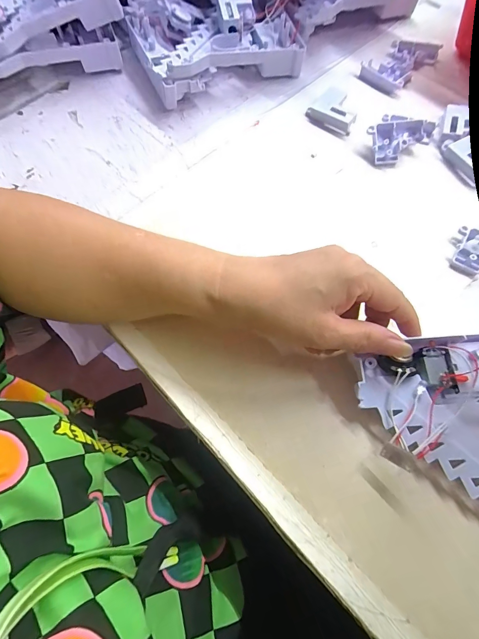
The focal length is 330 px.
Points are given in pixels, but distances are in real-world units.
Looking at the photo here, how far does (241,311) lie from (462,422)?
0.161m

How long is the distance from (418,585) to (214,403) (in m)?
0.162

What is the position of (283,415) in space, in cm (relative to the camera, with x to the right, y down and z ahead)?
(3.2, 6.9, 23.4)

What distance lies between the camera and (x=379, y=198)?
1.013 ft

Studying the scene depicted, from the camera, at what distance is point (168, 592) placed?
0.758 feet

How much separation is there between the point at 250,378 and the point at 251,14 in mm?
397

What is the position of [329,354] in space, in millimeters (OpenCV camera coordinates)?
(68, 26, 249)

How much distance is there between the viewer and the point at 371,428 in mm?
224

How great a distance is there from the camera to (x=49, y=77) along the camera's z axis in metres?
0.383

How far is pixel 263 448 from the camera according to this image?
227 mm

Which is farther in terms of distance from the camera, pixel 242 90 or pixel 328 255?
pixel 242 90

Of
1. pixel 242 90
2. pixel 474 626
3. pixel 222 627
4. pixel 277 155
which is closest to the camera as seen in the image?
pixel 474 626

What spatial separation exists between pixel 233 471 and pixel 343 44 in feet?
1.596

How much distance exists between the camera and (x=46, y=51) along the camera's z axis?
1.172 feet

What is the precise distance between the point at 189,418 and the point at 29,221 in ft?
0.571

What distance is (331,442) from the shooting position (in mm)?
223

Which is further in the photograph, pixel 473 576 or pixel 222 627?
pixel 222 627

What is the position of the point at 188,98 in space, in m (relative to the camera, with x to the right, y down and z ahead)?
(-0.055, -0.238, 0.354)

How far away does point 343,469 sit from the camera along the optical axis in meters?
0.217

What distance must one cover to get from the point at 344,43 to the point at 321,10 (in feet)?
0.171

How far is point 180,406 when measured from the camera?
0.236m

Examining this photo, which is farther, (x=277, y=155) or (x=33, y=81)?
(x=33, y=81)

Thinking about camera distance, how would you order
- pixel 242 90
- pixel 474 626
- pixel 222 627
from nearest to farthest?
1. pixel 474 626
2. pixel 222 627
3. pixel 242 90
